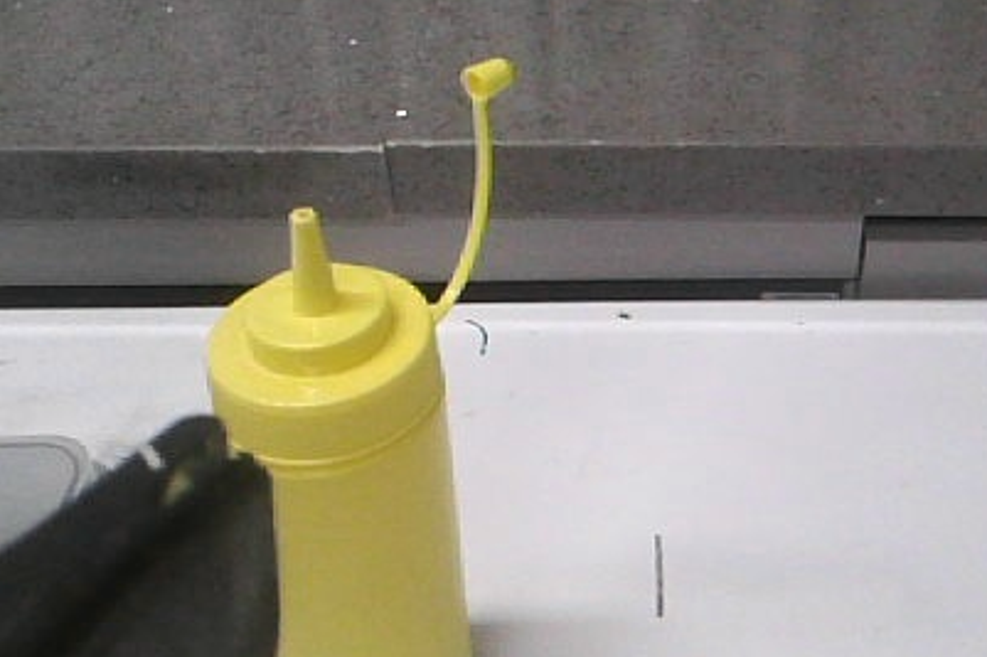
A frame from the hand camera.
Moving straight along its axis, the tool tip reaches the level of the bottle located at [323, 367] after 0.175 metres.
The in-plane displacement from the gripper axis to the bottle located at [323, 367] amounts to 0.081 metres left and 0.088 metres down.
